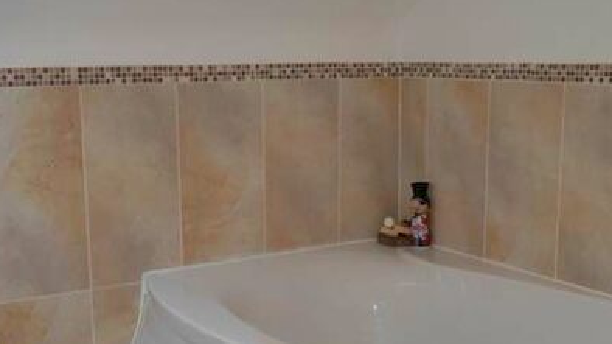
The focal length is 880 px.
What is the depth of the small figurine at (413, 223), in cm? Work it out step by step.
Edge pixels: (417, 180), (417, 247)
Actual span ≈ 22.8 cm
Span in the image = 247 − 180 = 67 px
Distance from the camera = focal length × actual span / span in the image = 880 × 22.8 / 67 = 299.5 cm
